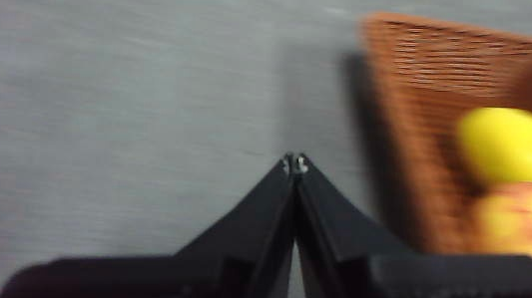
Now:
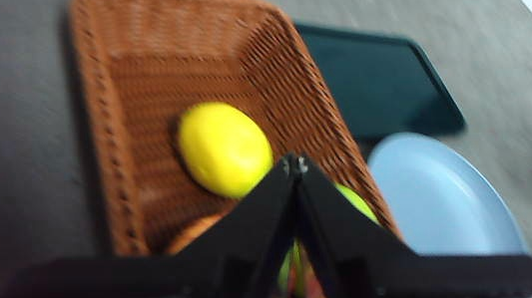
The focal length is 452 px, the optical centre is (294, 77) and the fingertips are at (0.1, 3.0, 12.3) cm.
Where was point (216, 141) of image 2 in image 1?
[508, 136]
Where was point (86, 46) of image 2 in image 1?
[377, 61]
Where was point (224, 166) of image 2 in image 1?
[521, 161]
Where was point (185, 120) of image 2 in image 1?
[466, 126]
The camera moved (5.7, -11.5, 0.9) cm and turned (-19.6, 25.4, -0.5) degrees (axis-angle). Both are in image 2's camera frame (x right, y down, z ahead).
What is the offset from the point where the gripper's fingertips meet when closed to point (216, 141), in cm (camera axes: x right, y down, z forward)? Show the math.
Same point in image 1: (508, 136)
Lens distortion: small
Corrected for the turn = (508, 136) rotated by (19.6, -25.4, 0.5) degrees = (293, -20)
Shift in y = -20 - 141 = -161 px
Pixels from centre = -20 - 77 = -97 px
Depth = (focal length · move down - pixels from centre · move ahead) / shift = (452 · (-11.5) - (-97) · 0.9) / (-161) = (-5198 - (-87.3)) / (-161) = -5110.7 / (-161) = 31.7 cm
Right of the camera = (x - centre x) · depth / focal length = (216 - 294) · 31.7 / 452 = -5.5 cm
Down from the camera = (y - centre y) · depth / focal length = (141 - 77) · 31.7 / 452 = 4.5 cm
Offset = (right, down, depth) - fingertips = (-5.5, 4.5, 31.7) - (0.1, 3.0, 12.3) = (-5.6, 1.5, 19.4) cm
Is that point where the fingertips would close? no
